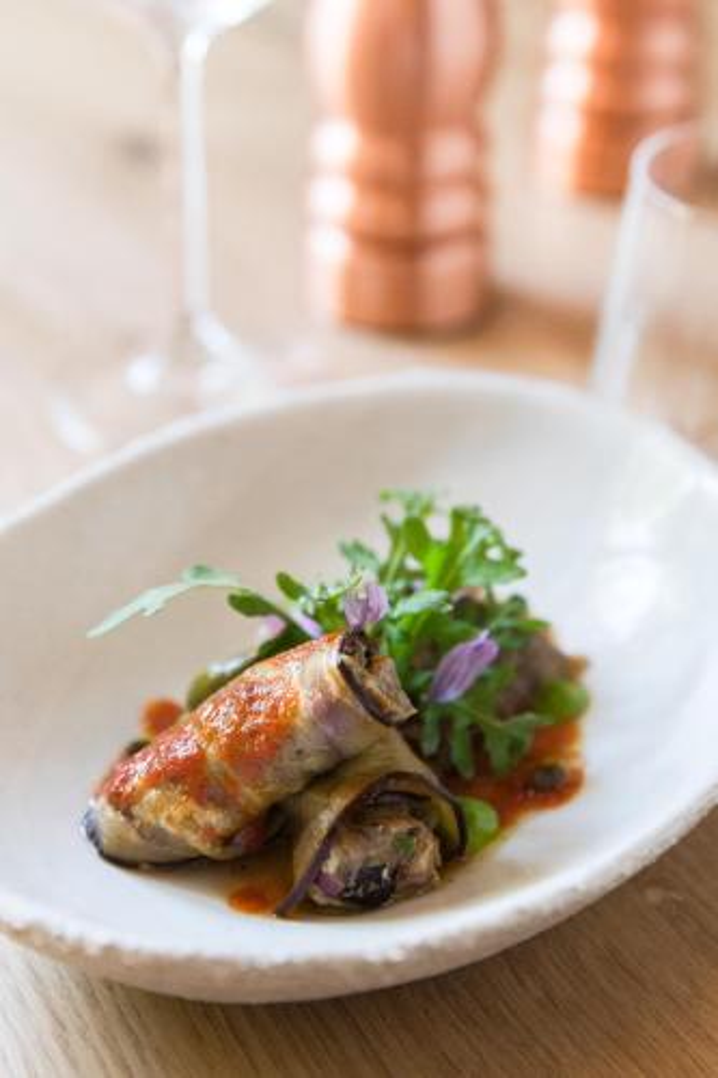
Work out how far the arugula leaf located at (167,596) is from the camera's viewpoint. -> 21.6 in
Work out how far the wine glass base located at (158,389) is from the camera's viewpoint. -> 32.4 in
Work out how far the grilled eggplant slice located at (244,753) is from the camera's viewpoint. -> 20.9 in
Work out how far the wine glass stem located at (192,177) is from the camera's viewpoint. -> 34.0 in
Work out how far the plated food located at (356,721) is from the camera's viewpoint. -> 20.6 in
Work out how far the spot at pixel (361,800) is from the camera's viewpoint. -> 21.0 in
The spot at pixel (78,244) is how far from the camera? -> 36.1 in
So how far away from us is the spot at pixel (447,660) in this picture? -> 22.5 in
